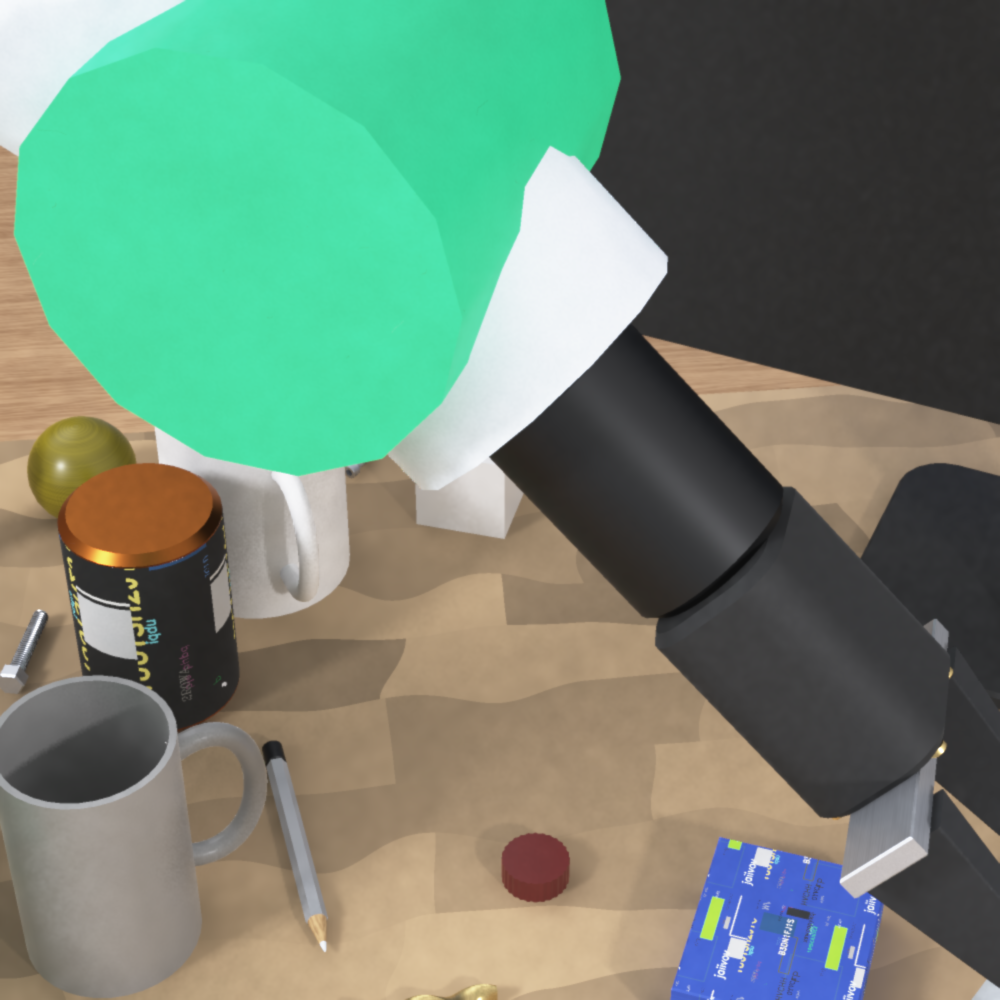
The spot at [251, 770] and the mug at [118, 849] are eight centimetres apart.
The picture puts the can at [153, 585] at a depth of ninety-four centimetres.
Measured point to point, the can at [153, 585] and the spot at [464, 490] are twenty-one centimetres apart.
Looking at the pencil at [296, 840] and the spot at [464, 490], the camera sits closer to the pencil at [296, 840].
Along the camera's viewing axis, the spot at [716, 633] is forty-eight centimetres out.
Of the mug at [118, 849] and the spot at [692, 298], the shallower in depth is the mug at [118, 849].
The ball at [74, 458] has a depth from the camera of one hundred nine centimetres.
Straight-line distance, the pencil at [296, 840] to the ball at [74, 458]: twenty-six centimetres.
